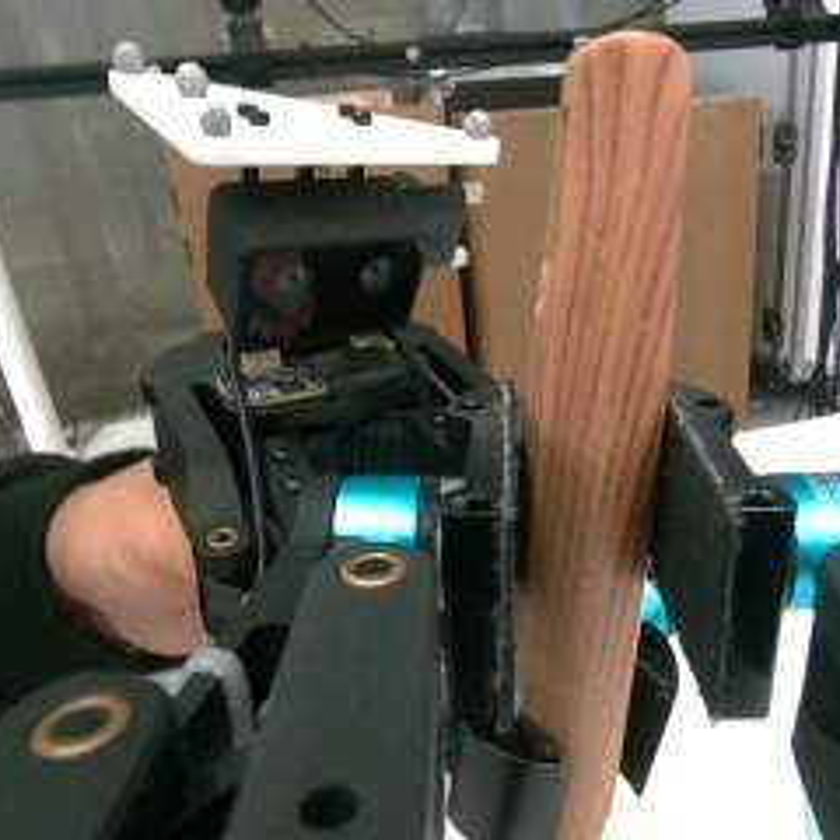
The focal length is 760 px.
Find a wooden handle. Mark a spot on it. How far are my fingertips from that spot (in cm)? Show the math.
Where the fingertips would meet: pixel (565, 462), depth ≈ 11.2 cm
Wooden handle: pixel (603, 306), depth ≈ 8.5 cm
Ahead = object depth − fingertip depth = 8.5 − 11.2 = -2.7 cm
Right of the fingertips ≈ 0.2 cm
Down from the fingertips ≈ -1.9 cm
Straight-line distance = √(ahead² + right² + down²) = √((-2.7)² + 0.2² + (-1.9)²) = 3.3 cm
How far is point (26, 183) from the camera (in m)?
2.26
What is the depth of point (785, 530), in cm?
7.4
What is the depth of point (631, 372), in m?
0.09
